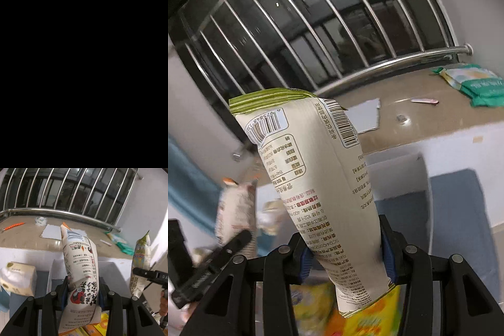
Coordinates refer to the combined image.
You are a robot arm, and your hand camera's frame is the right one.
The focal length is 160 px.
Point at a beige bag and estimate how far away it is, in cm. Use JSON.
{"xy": [321, 180], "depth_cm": 7.6}
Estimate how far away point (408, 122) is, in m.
0.34
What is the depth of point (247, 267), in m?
0.06
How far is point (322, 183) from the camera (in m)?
0.08
